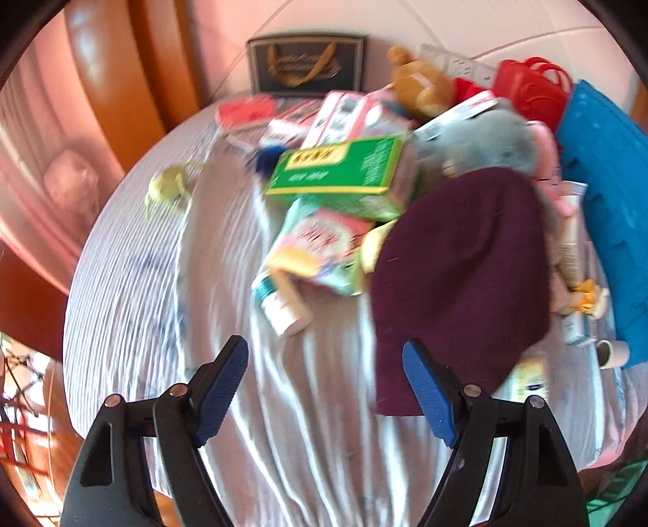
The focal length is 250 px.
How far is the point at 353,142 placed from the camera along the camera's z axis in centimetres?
19.0

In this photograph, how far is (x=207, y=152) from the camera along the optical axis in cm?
37.0

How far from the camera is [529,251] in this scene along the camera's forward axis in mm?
135

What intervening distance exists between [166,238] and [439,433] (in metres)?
0.354

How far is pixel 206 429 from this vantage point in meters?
0.062

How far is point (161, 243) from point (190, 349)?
0.163 metres

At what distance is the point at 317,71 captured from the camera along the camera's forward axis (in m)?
0.421

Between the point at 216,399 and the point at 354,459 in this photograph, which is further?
the point at 354,459

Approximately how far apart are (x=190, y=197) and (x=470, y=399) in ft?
1.192

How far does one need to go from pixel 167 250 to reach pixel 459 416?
338mm

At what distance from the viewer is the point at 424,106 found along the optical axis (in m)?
0.259

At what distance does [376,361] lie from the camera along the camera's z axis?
0.667 feet

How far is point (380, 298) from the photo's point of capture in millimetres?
185

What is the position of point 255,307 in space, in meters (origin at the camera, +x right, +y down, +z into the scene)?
(-0.066, 0.032, 0.237)

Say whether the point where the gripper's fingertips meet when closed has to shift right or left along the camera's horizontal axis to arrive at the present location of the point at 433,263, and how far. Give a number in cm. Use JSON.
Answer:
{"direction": "right", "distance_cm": 7.9}

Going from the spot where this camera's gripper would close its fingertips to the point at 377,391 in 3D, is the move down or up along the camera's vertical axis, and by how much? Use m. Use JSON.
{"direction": "down", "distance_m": 0.064}

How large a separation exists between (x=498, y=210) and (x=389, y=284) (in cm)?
10.4

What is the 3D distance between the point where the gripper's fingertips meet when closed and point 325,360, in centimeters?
9.5

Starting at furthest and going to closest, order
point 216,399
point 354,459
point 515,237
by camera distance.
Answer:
1. point 354,459
2. point 515,237
3. point 216,399

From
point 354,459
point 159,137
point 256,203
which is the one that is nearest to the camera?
point 354,459

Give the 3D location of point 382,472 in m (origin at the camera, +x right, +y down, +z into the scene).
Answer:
(0.052, 0.174, 0.163)

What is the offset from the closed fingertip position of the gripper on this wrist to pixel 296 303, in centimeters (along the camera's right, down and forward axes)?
(-2.3, -0.9, 9.2)

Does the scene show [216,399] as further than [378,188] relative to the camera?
No

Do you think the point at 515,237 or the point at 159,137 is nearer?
the point at 515,237

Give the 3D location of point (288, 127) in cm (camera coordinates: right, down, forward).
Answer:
(-5.5, -23.4, 34.3)

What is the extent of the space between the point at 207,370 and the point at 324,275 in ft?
0.487

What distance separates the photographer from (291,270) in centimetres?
23.0
